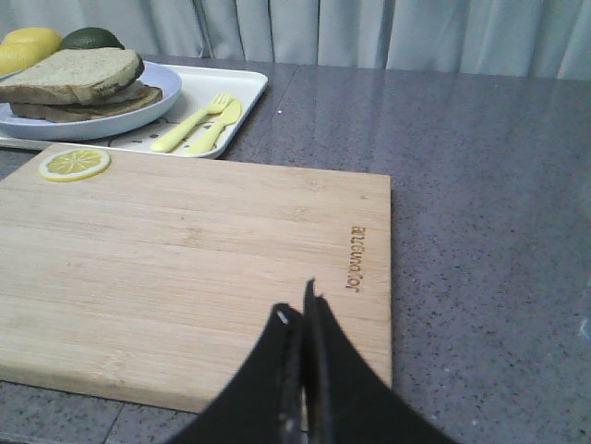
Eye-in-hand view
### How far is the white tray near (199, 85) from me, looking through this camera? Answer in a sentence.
Seen from the camera, the white tray near (199, 85) lies at a depth of 633 millimetres.

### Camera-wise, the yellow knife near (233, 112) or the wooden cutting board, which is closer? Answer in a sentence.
Weighing the yellow knife near (233, 112) against the wooden cutting board for camera distance, the nearer is the wooden cutting board.

